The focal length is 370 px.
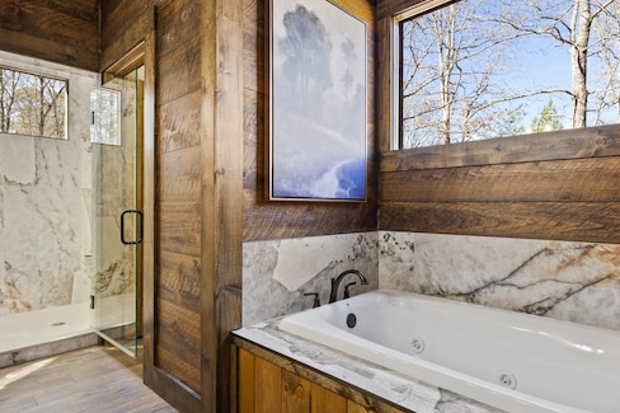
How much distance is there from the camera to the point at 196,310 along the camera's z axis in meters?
1.83

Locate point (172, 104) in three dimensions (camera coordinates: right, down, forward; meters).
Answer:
(-0.73, -0.54, 2.03)

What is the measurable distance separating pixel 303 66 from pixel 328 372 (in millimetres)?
1503

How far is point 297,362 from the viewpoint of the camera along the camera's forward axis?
1362mm

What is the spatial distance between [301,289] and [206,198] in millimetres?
710

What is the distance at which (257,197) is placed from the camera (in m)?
1.85

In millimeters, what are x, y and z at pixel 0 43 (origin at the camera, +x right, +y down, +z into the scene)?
(-1914, -1011, 2443)

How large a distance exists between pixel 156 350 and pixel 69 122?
2574 millimetres

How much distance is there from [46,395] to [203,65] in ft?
6.38

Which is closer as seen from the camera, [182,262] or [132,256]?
[182,262]

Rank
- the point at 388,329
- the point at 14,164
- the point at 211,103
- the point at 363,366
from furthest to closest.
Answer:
the point at 14,164 → the point at 388,329 → the point at 211,103 → the point at 363,366

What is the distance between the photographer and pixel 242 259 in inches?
69.5

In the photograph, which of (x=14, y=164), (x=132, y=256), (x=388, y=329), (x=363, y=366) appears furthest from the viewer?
(x=14, y=164)

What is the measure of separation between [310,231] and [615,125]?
1.53 metres

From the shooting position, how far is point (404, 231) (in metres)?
2.38

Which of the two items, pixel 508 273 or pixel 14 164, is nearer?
pixel 508 273

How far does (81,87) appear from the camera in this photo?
3658mm

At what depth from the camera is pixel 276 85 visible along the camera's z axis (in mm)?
1868

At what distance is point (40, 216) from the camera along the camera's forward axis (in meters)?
3.48

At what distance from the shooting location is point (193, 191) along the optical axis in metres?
1.84

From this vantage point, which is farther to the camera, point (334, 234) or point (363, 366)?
point (334, 234)

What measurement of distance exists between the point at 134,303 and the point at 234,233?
1.25 m

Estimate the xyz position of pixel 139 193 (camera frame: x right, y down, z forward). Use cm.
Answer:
(-107, -8, 242)
